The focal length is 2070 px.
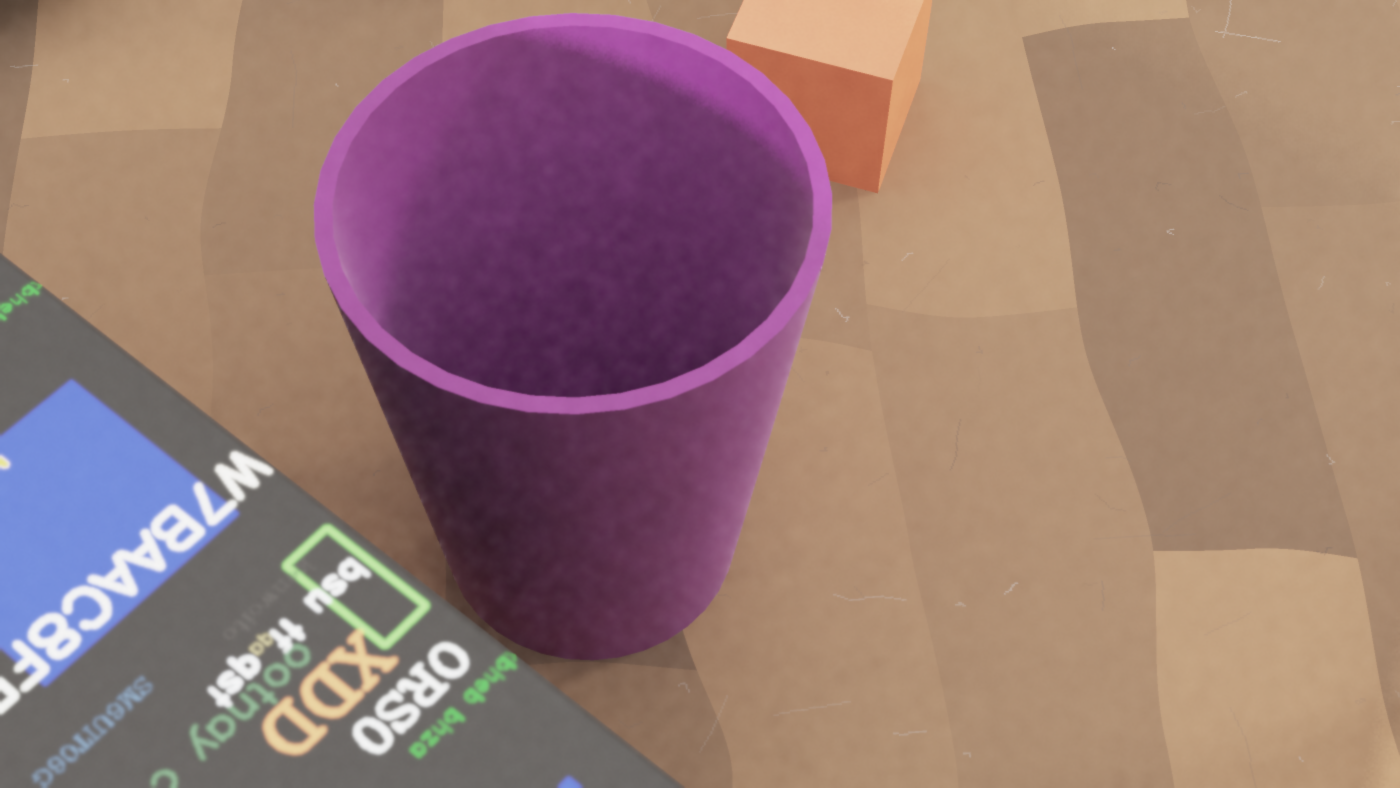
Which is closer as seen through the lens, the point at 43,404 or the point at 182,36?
the point at 43,404

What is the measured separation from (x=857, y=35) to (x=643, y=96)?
0.10m

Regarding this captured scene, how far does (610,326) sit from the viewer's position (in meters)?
0.42

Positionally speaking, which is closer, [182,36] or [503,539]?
[503,539]

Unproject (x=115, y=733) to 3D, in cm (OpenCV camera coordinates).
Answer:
(-5.7, 3.3, 20.4)

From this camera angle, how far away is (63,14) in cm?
50.5

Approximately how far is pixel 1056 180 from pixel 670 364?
117mm

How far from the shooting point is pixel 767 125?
1.162 feet

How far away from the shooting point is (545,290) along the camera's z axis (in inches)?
16.01

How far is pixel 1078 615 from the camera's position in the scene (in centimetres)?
41.5

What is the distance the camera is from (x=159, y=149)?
0.48m

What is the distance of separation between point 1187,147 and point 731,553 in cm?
16.1

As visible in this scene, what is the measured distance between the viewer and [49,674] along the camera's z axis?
20.7 centimetres

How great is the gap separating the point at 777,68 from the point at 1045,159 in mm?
72

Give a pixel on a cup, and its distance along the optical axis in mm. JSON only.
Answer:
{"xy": [576, 281], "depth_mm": 406}

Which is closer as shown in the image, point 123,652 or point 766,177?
point 123,652

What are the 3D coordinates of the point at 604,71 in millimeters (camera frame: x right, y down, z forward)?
(-17, -57, 367)

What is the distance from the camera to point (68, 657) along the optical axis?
0.21 m
